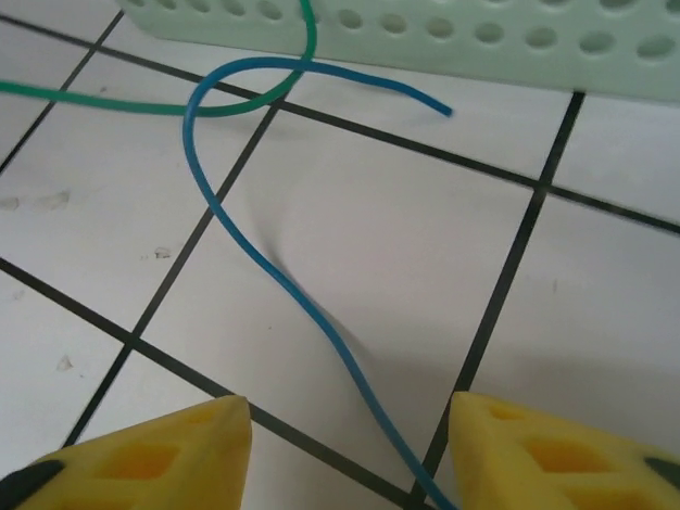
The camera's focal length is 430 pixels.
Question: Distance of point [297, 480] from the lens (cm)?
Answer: 11.7 cm

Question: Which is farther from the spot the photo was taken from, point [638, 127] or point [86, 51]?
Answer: point [86, 51]

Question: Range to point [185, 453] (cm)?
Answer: 6.7 cm

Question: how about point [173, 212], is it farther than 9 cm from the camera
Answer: yes

